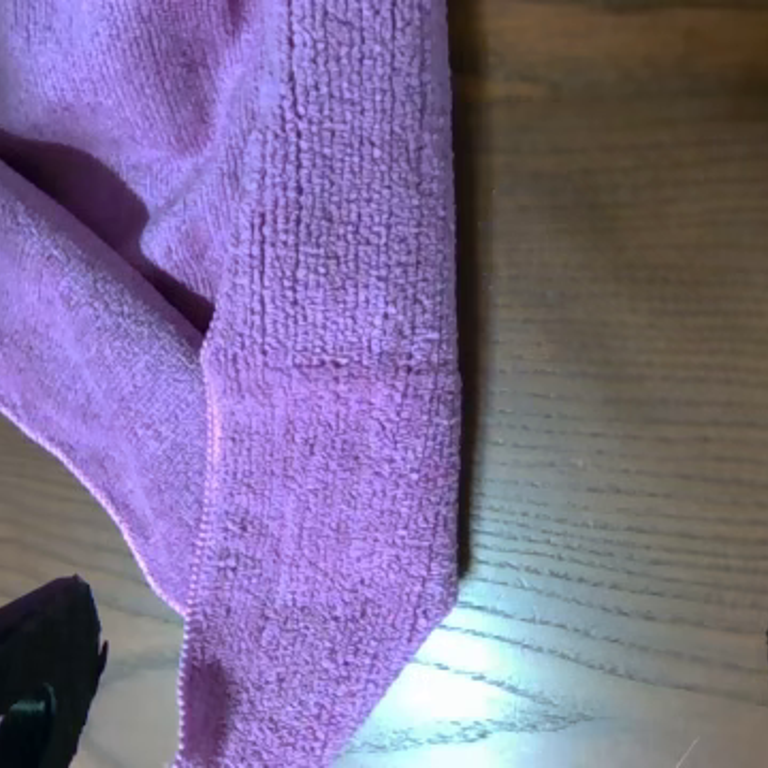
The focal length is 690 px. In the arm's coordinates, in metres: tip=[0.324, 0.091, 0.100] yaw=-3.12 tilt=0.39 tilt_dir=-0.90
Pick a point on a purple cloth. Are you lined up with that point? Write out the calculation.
Purple cloth: at (144, 173)
Where the gripper would land: (518, 456)
Error right in the picture ≈ -0.114 m
Error up in the picture ≈ 0.082 m
Picture right, in the arm's axes = (cos(yaw), sin(yaw)) = (cos(-3.12), sin(-3.12)) = (-1.000, -0.022)
Picture up, in the arm's axes = (-sin(yaw), cos(yaw)) = (0.022, -1.000)
Move = error right × picture right + error up × picture up = -0.114 × (-1.000, -0.022) + 0.082 × (0.022, -1.000) = (0.116, -0.079) m
Goal = tip + move = (0.324, 0.091) + (0.116, -0.079) = (0.440, 0.012) m
Distance to move = √(0.116² + (-0.079)²) = 0.140 m
Lined up (within 0.02 m)? 0.140 ≥ 0.02, so no
